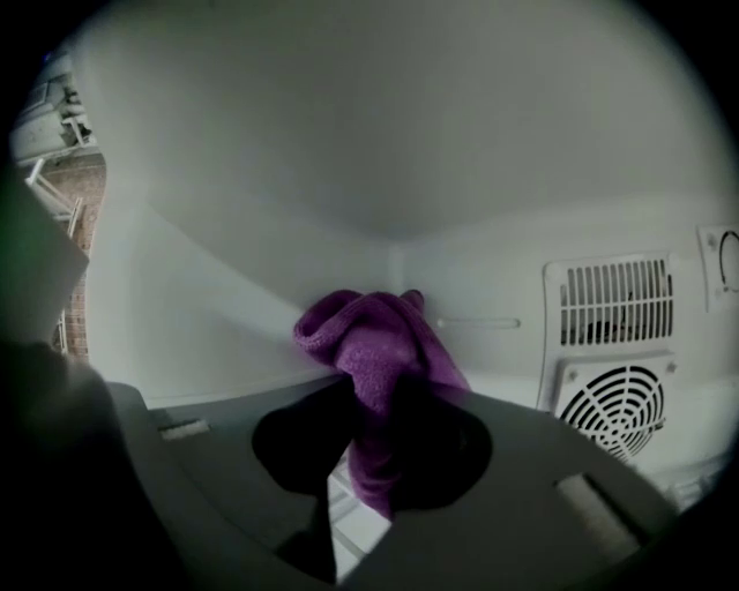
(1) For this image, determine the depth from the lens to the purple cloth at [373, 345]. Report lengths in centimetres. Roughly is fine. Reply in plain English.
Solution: The purple cloth at [373, 345] has a depth from the camera of 9 cm.
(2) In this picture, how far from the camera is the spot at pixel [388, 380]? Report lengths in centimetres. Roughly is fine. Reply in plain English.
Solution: The photo places the spot at pixel [388, 380] at a depth of 8 cm.
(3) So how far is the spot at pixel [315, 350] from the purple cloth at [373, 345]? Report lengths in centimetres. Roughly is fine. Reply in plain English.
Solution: From the spot at pixel [315, 350] to the purple cloth at [373, 345] it is 3 cm.
